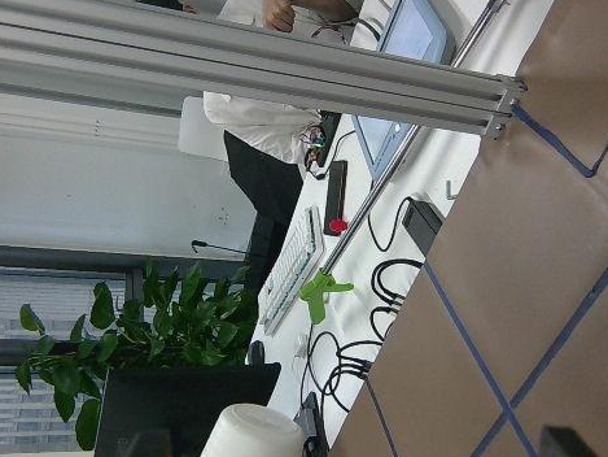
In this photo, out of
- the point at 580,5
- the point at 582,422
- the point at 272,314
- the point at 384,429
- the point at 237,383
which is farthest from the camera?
the point at 272,314

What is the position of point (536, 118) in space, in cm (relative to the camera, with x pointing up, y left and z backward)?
(11.4, -24.1, -62.5)

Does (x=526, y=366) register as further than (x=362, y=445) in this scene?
No

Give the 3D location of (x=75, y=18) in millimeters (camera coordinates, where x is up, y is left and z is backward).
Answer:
(173, 189, -498)

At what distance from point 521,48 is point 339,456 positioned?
2.301 feet

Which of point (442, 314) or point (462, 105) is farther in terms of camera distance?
point (442, 314)

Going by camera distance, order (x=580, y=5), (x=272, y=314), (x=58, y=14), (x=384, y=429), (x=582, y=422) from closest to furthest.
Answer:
(x=58, y=14), (x=582, y=422), (x=580, y=5), (x=384, y=429), (x=272, y=314)

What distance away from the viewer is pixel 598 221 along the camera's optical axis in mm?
541

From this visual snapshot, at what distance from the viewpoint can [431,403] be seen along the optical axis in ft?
2.530

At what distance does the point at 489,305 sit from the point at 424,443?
22.1cm

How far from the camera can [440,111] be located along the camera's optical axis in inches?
24.80

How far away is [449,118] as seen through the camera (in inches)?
25.14

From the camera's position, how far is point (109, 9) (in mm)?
503

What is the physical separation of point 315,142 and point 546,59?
817 mm

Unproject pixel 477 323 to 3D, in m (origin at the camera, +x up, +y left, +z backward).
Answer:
(-0.110, -0.200, -0.694)

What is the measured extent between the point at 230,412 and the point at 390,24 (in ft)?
2.740

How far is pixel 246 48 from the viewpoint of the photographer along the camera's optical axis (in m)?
0.545

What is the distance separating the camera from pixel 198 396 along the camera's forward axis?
44.41 inches

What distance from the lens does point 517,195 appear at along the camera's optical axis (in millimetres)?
644

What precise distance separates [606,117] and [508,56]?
28.2 cm

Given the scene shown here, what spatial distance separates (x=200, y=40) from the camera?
0.532m

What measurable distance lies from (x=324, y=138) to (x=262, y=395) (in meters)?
0.578
